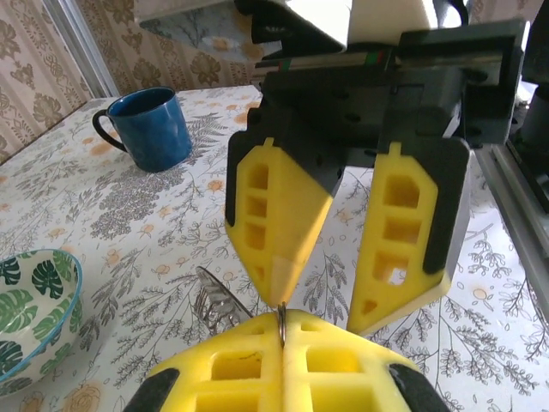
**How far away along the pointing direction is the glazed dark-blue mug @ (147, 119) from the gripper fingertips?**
333 mm

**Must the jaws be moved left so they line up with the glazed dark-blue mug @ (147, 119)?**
yes

